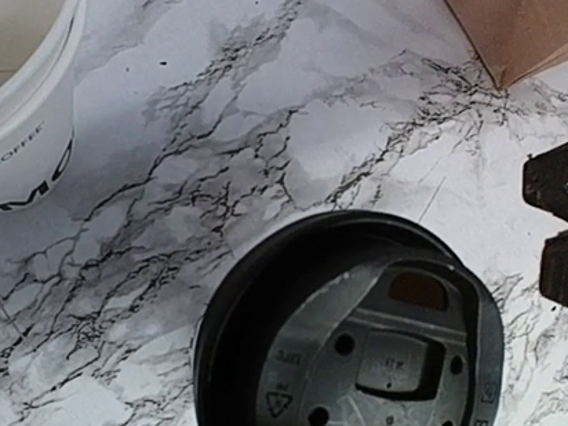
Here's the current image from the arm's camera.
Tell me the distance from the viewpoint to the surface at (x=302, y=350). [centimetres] about 9 centimetres
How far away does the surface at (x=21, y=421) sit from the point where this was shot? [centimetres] about 17 centimetres
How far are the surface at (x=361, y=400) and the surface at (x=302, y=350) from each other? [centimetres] about 2 centimetres
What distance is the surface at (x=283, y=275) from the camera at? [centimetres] about 10 centimetres
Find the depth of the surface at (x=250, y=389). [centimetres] about 9 centimetres
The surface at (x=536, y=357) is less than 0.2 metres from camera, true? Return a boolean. false
